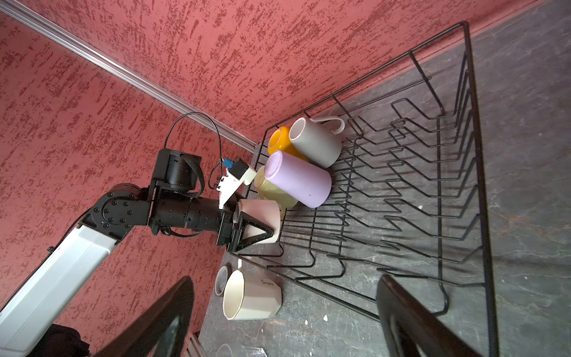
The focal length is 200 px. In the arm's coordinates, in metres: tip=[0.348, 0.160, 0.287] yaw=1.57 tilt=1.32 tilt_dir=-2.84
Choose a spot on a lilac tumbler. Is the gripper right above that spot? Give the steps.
Lilac tumbler: pixel (304, 180)
Going straight down, the gripper lands at: (463, 327)
Error right in the image: about -0.123 m
Error up in the image: about 0.225 m
Image right, in the arm's axes = (cos(yaw), sin(yaw)) = (cos(1.57), sin(1.57)) = (0.001, 1.000)
Image up, in the arm's axes = (-sin(yaw), cos(yaw)) = (-1.000, 0.001)
Move = error right * image right + error up * image up = -0.123 * (0.001, 1.000) + 0.225 * (-1.000, 0.001) = (-0.225, -0.123) m
Goal = tip + move = (0.348, 0.160) + (-0.225, -0.123) = (0.123, 0.037) m
Length of the move = sqrt((-0.225)^2 + (-0.123)^2) = 0.256 m
Lined up (within 0.02 m)? 0.256 >= 0.02, so no
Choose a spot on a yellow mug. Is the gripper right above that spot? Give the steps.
Yellow mug: pixel (280, 143)
Going straight down, the gripper lands at: (463, 327)
Error right in the image: about -0.162 m
Error up in the image: about 0.343 m
Image right, in the arm's axes = (cos(yaw), sin(yaw)) = (cos(1.57), sin(1.57)) = (0.001, 1.000)
Image up, in the arm's axes = (-sin(yaw), cos(yaw)) = (-1.000, 0.001)
Move = error right * image right + error up * image up = -0.162 * (0.001, 1.000) + 0.343 * (-1.000, 0.001) = (-0.343, -0.162) m
Goal = tip + move = (0.348, 0.160) + (-0.343, -0.162) = (0.005, -0.002) m
Length of the move = sqrt((-0.343)^2 + (-0.162)^2) = 0.379 m
Lined up (within 0.02 m)? 0.379 >= 0.02, so no
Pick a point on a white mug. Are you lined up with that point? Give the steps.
White mug: pixel (316, 142)
Going straight down, the gripper lands at: (463, 327)
Error right in the image: about -0.081 m
Error up in the image: about 0.296 m
Image right, in the arm's axes = (cos(yaw), sin(yaw)) = (cos(1.57), sin(1.57)) = (0.001, 1.000)
Image up, in the arm's axes = (-sin(yaw), cos(yaw)) = (-1.000, 0.001)
Move = error right * image right + error up * image up = -0.081 * (0.001, 1.000) + 0.296 * (-1.000, 0.001) = (-0.296, -0.081) m
Goal = tip + move = (0.348, 0.160) + (-0.296, -0.081) = (0.052, 0.079) m
Length of the move = sqrt((-0.296)^2 + (-0.081)^2) = 0.307 m
Lined up (within 0.02 m)? 0.307 >= 0.02, so no
